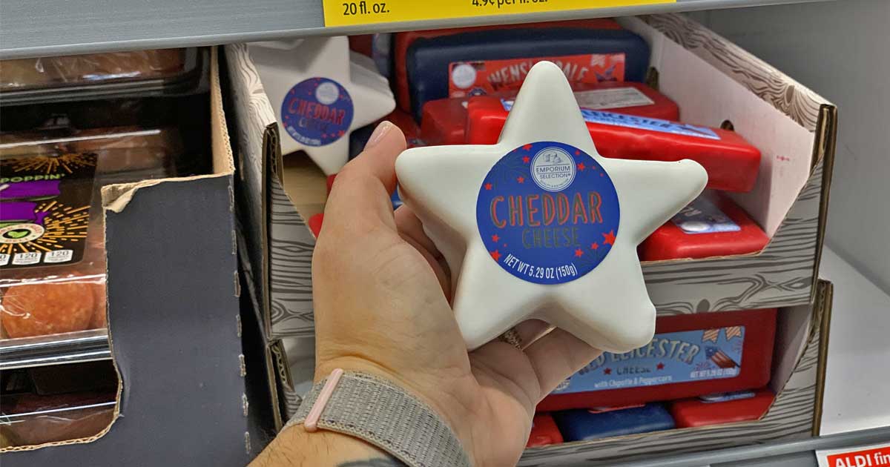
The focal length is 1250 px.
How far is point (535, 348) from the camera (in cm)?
51.8
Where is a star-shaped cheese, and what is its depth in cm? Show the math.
Position in the image: (546, 222)
Endpoints: (406, 150), (653, 305)
Apparent size = sqrt((653 - 406)^2 + (305 - 150)^2) = 292 px
Physical size: about 10.6 cm
Depth = focal length * physical size / apparent size = 1250 * 10.6 / 292 = 45.4 cm
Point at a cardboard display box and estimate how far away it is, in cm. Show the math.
Position in the image: (670, 282)
Endpoints: (243, 224), (831, 161)
Apparent size = sqrt((831 - 243)^2 + (224 - 161)^2) = 591 px
Physical size: about 24.1 cm
Depth = focal length * physical size / apparent size = 1250 * 24.1 / 591 = 51.0 cm
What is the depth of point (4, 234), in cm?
51.5
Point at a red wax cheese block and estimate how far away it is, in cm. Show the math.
Position in the image: (642, 142)
Endpoints: (469, 113), (757, 161)
Apparent size = sqrt((757 - 469)^2 + (161 - 113)^2) = 292 px
Physical size: about 12.3 cm
Depth = focal length * physical size / apparent size = 1250 * 12.3 / 292 = 52.7 cm
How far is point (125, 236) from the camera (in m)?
0.453
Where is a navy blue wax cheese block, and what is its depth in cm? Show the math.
Position in the image: (512, 45)
Endpoints: (405, 65), (644, 40)
Apparent size = sqrt((644 - 405)^2 + (65 - 40)^2) = 240 px
Physical size: about 11.8 cm
Depth = focal length * physical size / apparent size = 1250 * 11.8 / 240 = 61.5 cm
